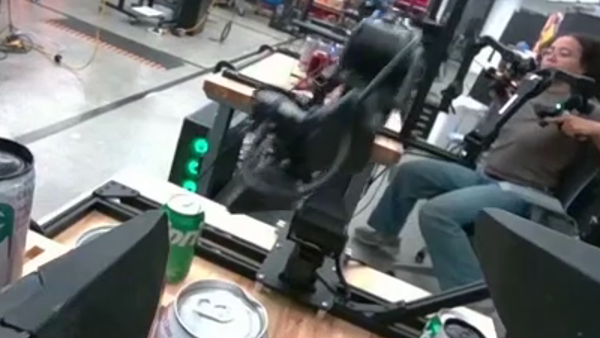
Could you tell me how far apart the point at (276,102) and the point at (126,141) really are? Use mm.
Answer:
2786
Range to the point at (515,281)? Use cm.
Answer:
9.4
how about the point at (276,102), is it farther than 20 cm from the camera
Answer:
Yes.
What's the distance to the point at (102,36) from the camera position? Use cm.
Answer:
493.9
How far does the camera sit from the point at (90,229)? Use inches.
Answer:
30.6
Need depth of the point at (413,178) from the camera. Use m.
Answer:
2.133
